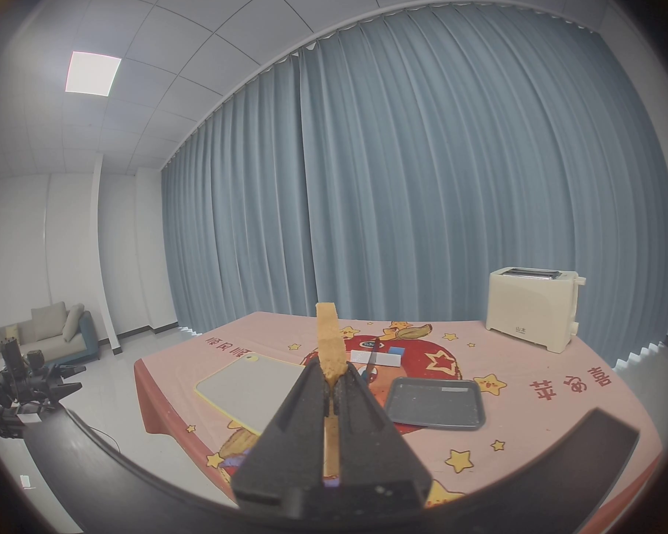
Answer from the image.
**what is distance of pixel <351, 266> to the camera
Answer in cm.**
Maybe 119.4 centimetres.

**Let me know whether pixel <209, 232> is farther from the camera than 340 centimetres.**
no

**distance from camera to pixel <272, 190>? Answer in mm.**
Estimated at 1379 millimetres.

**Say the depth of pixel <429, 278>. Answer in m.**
Its depth is about 0.997 metres.

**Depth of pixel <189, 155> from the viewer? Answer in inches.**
It's roughly 77.6 inches from the lens.

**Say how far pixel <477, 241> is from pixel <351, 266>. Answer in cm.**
Around 73.7 centimetres, point to point.

